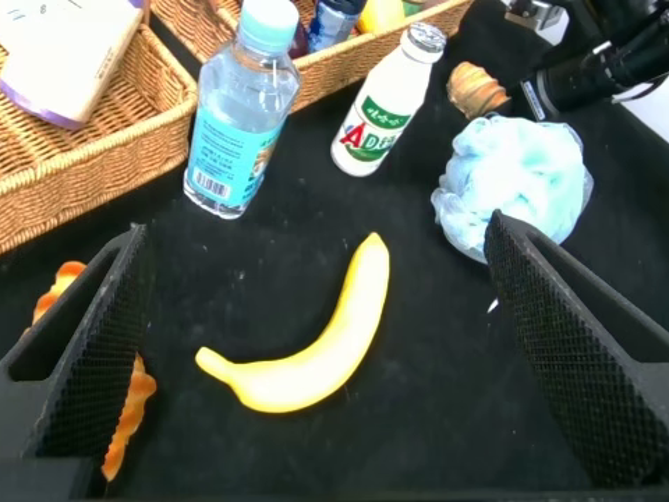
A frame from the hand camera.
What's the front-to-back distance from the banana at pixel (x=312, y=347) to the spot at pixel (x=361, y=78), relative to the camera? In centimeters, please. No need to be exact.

Approx. 21 centimetres.

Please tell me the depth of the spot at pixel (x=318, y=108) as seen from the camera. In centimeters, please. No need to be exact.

Approx. 47 centimetres.

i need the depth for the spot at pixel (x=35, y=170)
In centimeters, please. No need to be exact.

Approx. 26 centimetres.

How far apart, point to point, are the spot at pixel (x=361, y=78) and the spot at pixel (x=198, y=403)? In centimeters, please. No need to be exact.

Approx. 40 centimetres.

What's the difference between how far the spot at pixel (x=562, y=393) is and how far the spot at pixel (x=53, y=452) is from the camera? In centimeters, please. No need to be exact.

Approx. 3 centimetres.

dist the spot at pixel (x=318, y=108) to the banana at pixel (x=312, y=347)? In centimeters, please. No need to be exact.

Approx. 27 centimetres.

